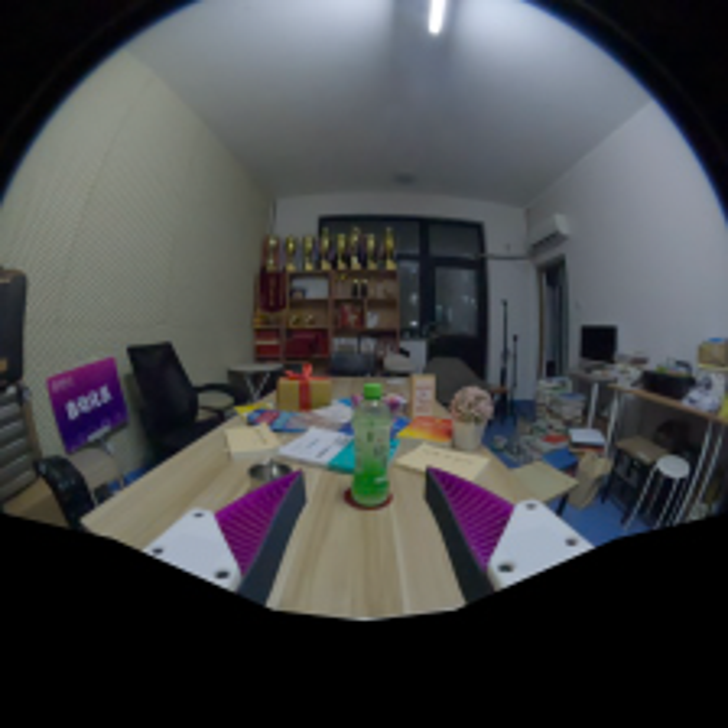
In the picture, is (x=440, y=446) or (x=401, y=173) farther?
(x=401, y=173)

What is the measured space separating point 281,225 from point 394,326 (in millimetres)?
2132

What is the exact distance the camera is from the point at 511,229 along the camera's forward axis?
336.9 cm

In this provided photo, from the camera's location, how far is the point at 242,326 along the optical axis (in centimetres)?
307.4

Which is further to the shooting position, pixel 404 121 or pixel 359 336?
pixel 359 336

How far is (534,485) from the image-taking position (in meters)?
0.90

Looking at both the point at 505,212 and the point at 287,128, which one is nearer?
the point at 287,128

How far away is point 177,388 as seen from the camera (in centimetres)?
151.1

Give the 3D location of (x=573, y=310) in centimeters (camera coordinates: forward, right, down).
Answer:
(252.2, 234.5, -58.7)

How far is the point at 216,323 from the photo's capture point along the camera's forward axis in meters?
2.52

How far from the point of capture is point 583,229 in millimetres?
2041

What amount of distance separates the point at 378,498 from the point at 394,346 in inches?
118.45

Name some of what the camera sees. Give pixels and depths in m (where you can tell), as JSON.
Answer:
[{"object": "purple sign", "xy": [89, 404]}, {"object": "green plastic bottle", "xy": [372, 450], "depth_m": 0.418}, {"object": "light wooden table", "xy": [342, 554], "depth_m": 0.321}, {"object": "monitor", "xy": [599, 342], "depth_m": 1.991}]

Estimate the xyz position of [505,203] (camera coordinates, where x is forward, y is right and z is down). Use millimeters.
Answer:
(3277, 2031, -2319)

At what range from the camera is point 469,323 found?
3532 mm

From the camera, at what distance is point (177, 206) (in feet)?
5.25

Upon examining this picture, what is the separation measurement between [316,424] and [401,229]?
335.2 cm

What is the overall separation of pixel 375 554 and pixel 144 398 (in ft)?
5.20
